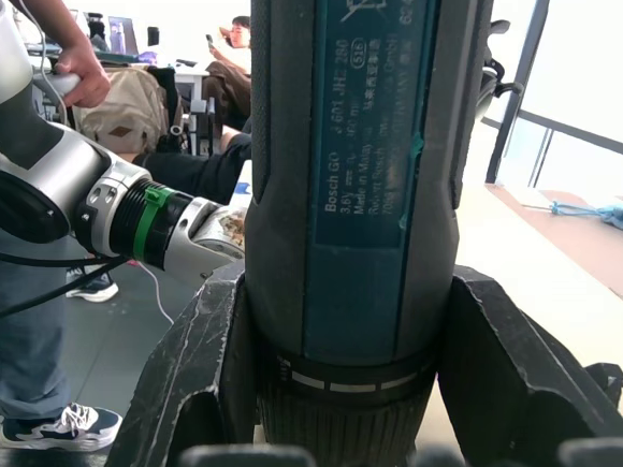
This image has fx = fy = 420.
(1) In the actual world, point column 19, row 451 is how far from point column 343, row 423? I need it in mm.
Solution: Roughly 1132 millimetres.
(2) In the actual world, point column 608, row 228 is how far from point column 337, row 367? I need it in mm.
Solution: Roughly 698 millimetres.
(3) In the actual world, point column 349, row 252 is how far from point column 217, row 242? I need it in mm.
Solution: Roughly 211 millimetres.
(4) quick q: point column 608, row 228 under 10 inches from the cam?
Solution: nope
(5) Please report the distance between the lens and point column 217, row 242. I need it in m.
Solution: Roughly 0.263 metres.
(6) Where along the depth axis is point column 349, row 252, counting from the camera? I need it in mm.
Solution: Point column 349, row 252 sits about 63 millimetres away.
